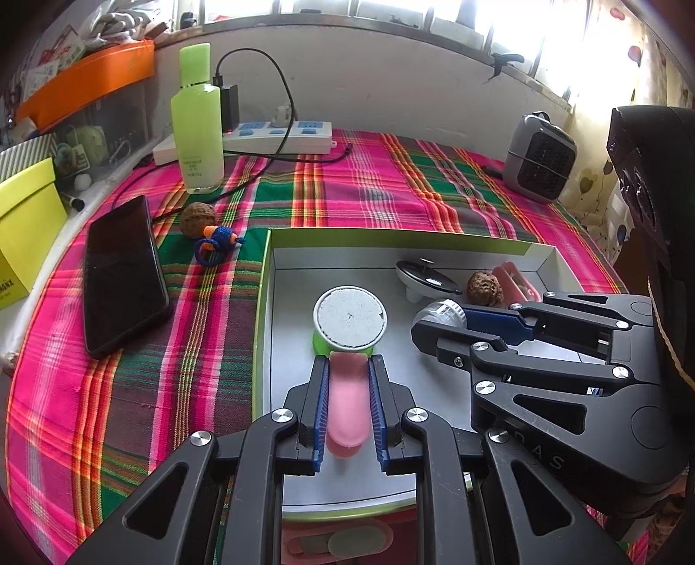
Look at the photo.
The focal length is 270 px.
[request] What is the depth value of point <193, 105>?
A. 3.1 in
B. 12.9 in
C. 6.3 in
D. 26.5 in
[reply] C.
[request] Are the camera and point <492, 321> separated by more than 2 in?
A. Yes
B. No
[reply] A.
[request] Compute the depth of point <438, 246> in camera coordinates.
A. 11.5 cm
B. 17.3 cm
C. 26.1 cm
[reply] B.
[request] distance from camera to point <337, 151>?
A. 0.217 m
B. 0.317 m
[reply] B.
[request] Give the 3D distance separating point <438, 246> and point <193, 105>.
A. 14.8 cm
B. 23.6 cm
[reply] B.
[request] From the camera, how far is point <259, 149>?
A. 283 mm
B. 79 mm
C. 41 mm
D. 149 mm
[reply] A.
